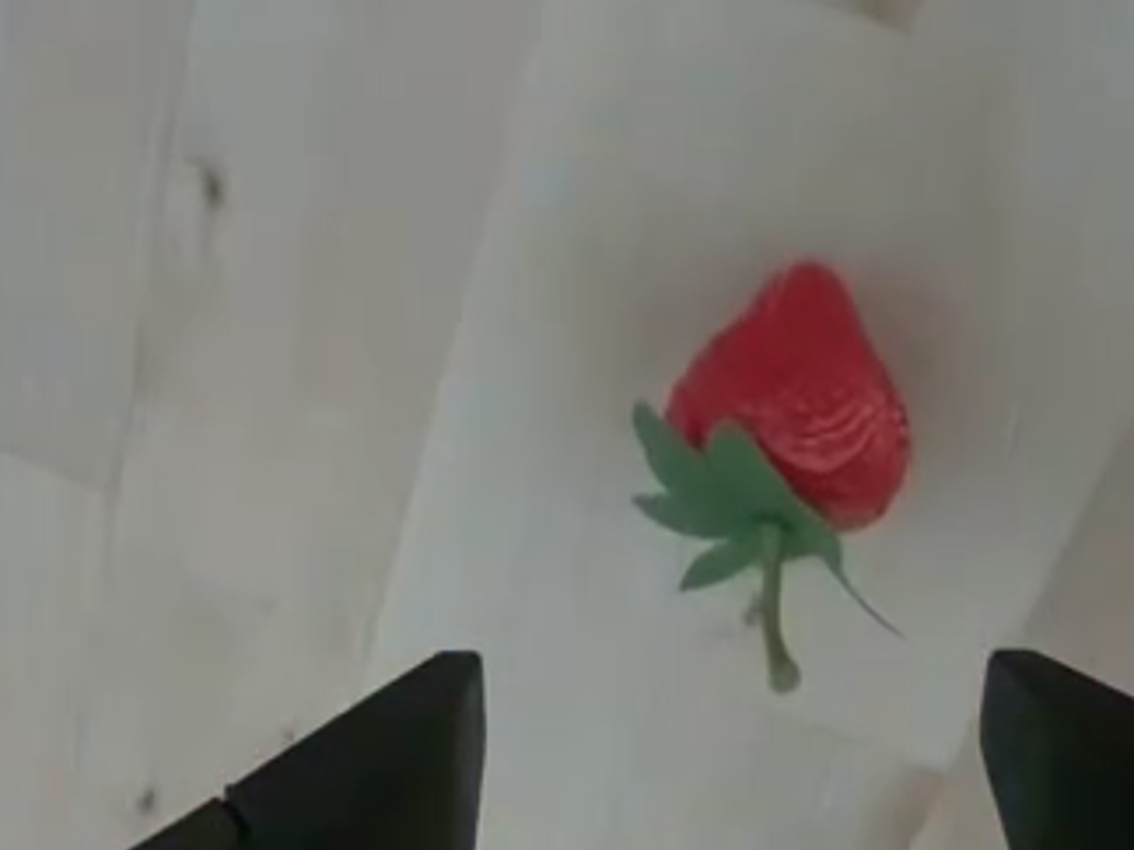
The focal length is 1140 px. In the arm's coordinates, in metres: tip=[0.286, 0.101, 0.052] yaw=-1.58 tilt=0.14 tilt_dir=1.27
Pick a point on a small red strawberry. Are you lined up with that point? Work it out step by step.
Small red strawberry: pixel (782, 438)
Going straight down, the gripper lands at: (760, 570)
Gap right in the picture ≈ 0.002 m
Gap up in the picture ≈ 0.020 m
Picture right, in the arm's axes = (cos(yaw), sin(yaw)) = (cos(-1.58), sin(-1.58)) = (-0.009, -1.000)
Picture up, in the arm's axes = (-sin(yaw), cos(yaw)) = (1.000, -0.009)
Move = gap right × picture right + gap up × picture up = 0.002 × (-0.009, -1.000) + 0.020 × (1.000, -0.009) = (0.020, -0.002) m
New position = tip + move = (0.286, 0.101) + (0.020, -0.002) = (0.306, 0.099) m
Length of the move = √(0.020² + (-0.002)²) = 0.02010 m
Lined up (within 0.02 m)? 0.02010 ≥ 0.02, so no
